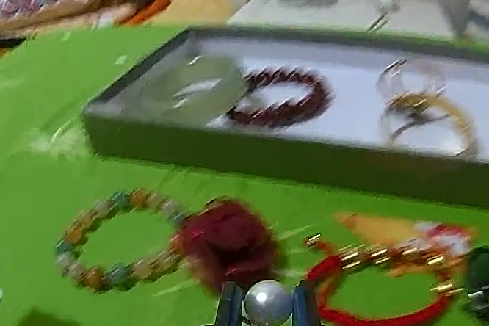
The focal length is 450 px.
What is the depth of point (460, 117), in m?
0.268
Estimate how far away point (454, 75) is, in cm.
34.5
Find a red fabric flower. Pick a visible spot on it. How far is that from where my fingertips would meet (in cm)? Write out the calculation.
Where the fingertips would meet: pixel (268, 312), depth ~ 12.9 cm
Red fabric flower: pixel (226, 244), depth ~ 18.7 cm
Ahead = object depth - fingertip depth = 18.7 - 12.9 = 5.8 cm
Right of the fingertips ~ -1.7 cm
Down from the fingertips ~ -1.3 cm
Distance = sqrt(ahead**2 + right**2 + down**2) = sqrt(5.8**2 + (-1.7)**2 + (-1.3)**2) = 6.2 cm
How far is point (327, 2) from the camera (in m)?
1.081
